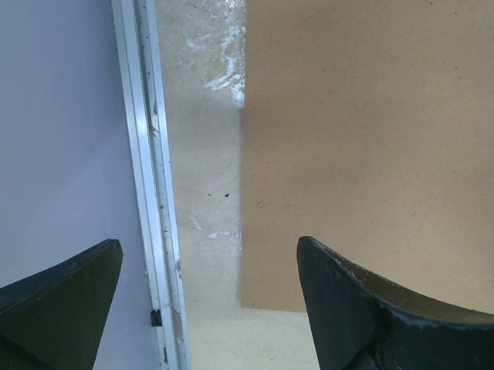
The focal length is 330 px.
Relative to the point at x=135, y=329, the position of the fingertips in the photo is higher.
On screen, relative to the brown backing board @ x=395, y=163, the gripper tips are lower.
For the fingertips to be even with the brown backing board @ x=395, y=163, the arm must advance 83 mm.
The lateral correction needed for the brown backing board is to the right.
